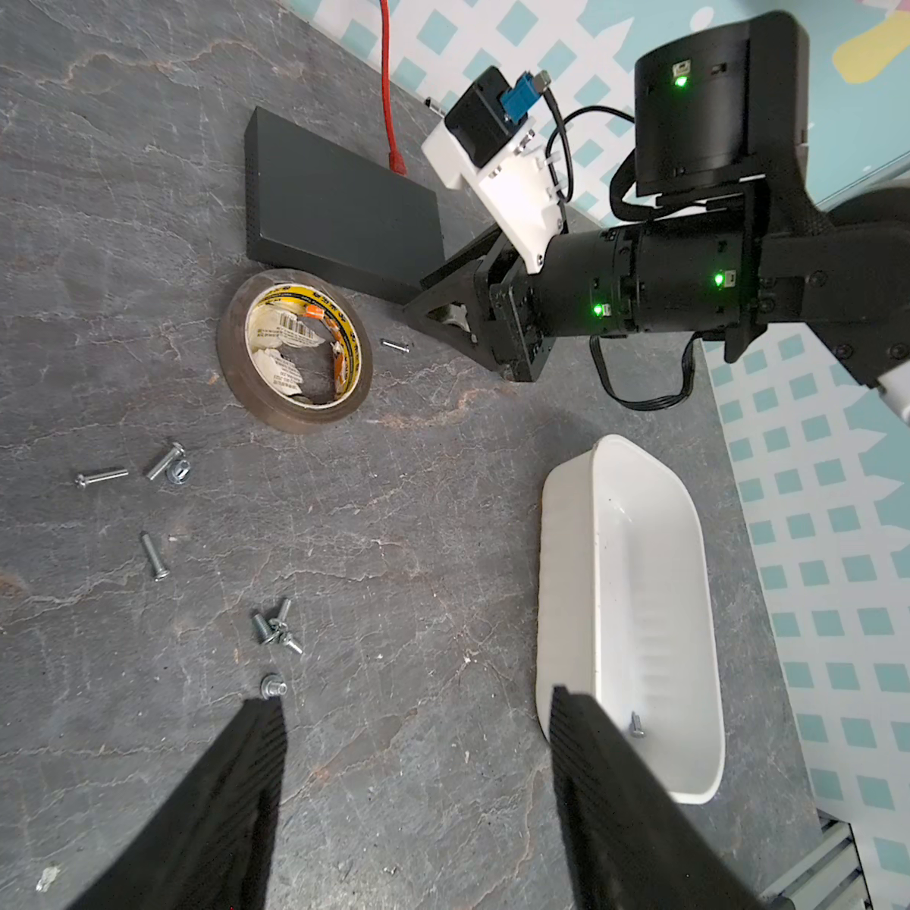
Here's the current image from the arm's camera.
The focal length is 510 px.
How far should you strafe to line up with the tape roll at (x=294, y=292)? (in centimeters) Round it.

Best guess: 8 centimeters to the left.

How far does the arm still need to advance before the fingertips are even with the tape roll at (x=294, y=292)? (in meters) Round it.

Roughly 0.28 meters.

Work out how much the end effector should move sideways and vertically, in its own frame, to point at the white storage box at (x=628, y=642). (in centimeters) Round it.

The gripper should go 20 centimeters to the right and 27 centimeters down.

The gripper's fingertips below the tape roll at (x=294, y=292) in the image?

Yes.

